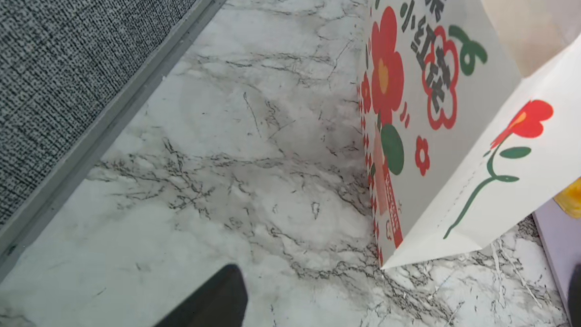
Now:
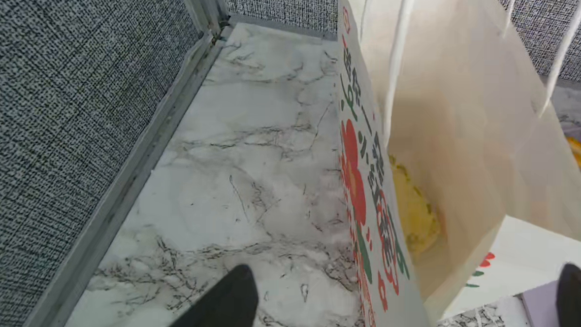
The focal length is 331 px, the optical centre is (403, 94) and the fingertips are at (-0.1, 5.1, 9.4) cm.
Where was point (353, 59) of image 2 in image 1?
out of view
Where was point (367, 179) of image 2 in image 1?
[410, 47]
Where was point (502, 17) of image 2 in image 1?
out of view
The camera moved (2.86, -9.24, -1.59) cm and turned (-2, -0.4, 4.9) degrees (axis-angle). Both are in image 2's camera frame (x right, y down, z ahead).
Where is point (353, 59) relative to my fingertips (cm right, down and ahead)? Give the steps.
In image 1: out of view, so can't triangulate
Estimated depth ≈ 22.0 cm
Right of the camera = (x − centre x) × depth / focal length = (353 − 403) × 22.0 / 331 = -3.3 cm
Down from the camera = (y − centre y) × depth / focal length = (59 − 94) × 22.0 / 331 = -2.3 cm
From the fingertips = (right, down, depth) − fingertips = (-3.3, -2.3, 22.0) − (-0.1, 5.1, 9.4) = (-3.2, -7.4, 12.6) cm
Between the fingers? no
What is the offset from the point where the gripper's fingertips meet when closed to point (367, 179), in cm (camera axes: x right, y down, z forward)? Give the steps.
In image 1: (410, 47)
Lens distortion: small
With the camera's turn undone = (410, 47) rotated by (2, 0.4, -4.9) degrees = (408, 35)
Disparity in y = 35 − 179 = -144 px
Pixels from centre = 35 − 94 = -59 px
Depth = (focal length × move down − pixels from centre × move ahead) / disparity = (331 × (-9.24) − (-59) × (-1.59)) / (-144) = (-3058.44 − 93.81) / (-144) = -3152.25 / (-144) = 21.9 cm
Right of the camera ≈ -2.4 cm
Down from the camera ≈ 5.3 cm
From the fingertips = (right, down, depth) − fingertips = (-2.4, 5.3, 21.9) − (-0.1, 5.1, 9.4) = (-2.3, 0.2, 12.5) cm
Between the fingers? no
